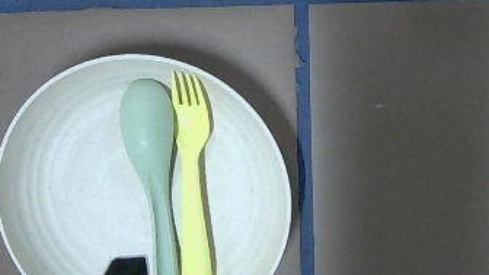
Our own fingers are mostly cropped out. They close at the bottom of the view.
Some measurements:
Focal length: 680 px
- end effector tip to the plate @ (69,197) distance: 0.36 m
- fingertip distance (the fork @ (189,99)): 0.30 m
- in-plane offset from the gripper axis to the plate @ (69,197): left 0.18 m; down 0.09 m
